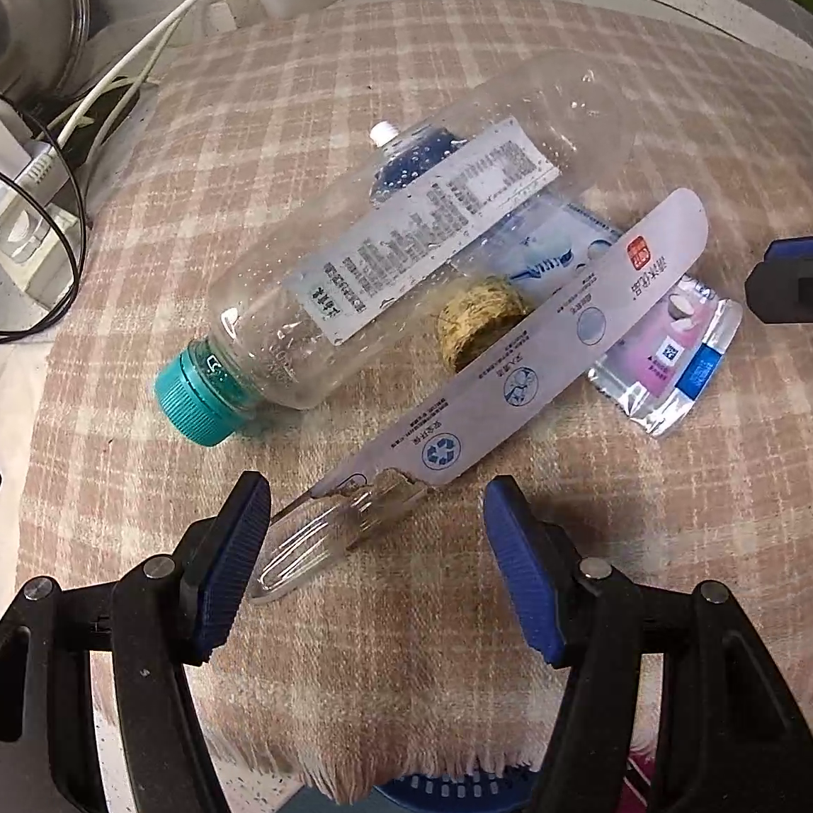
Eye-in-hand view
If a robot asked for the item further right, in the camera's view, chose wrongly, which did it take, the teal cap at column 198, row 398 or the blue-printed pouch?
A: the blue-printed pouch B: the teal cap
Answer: B
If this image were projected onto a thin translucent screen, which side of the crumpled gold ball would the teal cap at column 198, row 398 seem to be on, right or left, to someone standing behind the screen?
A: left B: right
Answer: B
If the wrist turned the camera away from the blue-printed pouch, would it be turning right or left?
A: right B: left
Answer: B
